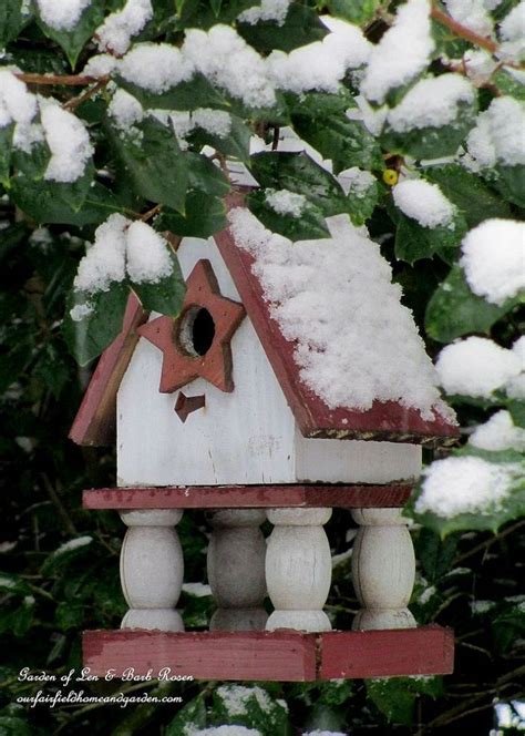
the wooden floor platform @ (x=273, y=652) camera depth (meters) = 1.32
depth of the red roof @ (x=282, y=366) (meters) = 1.32
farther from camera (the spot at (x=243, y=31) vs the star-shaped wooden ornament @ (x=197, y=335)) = star-shaped wooden ornament @ (x=197, y=335)
